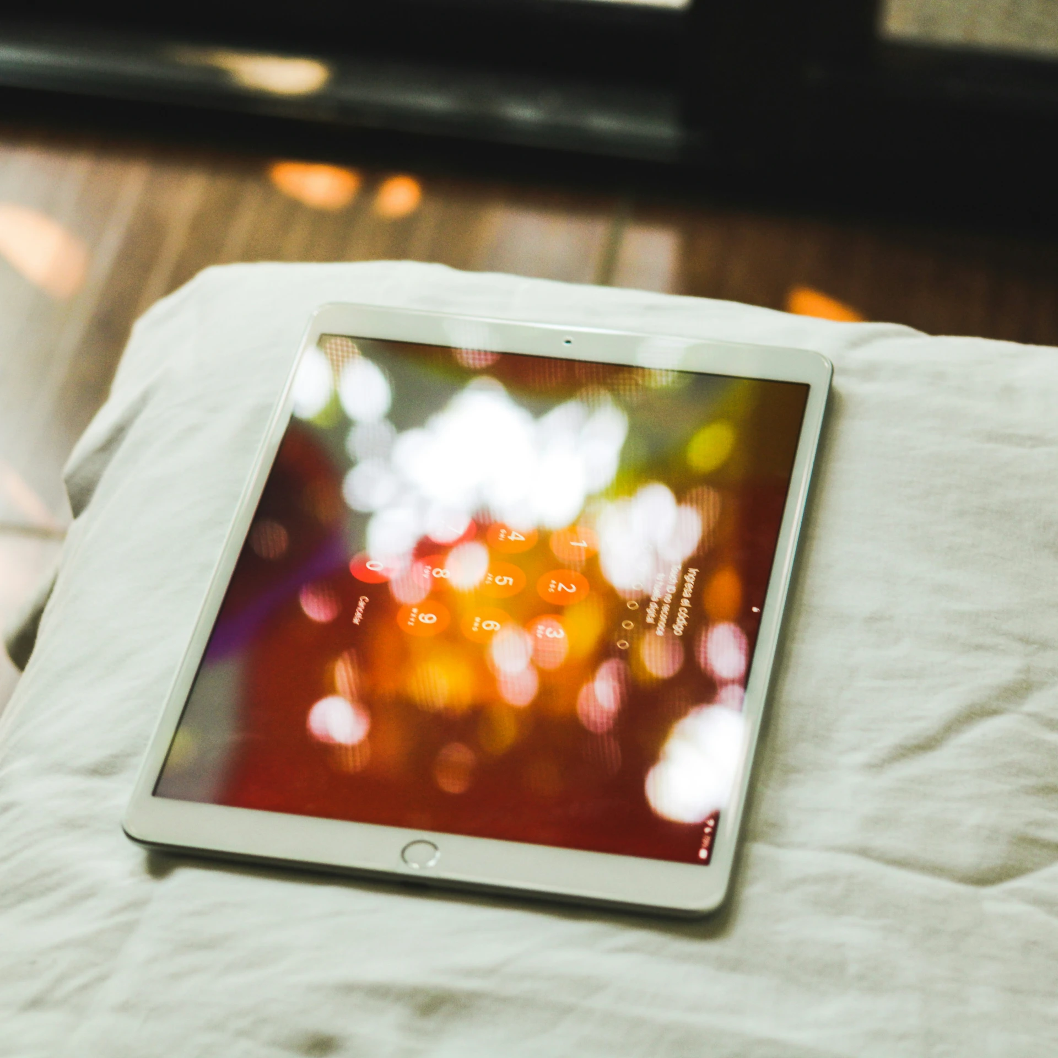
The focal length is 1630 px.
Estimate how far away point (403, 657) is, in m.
0.501
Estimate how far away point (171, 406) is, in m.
0.587
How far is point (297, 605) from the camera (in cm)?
51.5
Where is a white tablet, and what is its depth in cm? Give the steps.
Position in the image: (495, 611)
Edges: (151, 845), (829, 373)
Size in the image = sqrt((829 - 151)**2 + (845 - 373)**2) = 826 px
Physical size ~ 25.7 cm
Depth = focal length * physical size / size in the image = 1630 * 25.7 / 826 = 50.7 cm
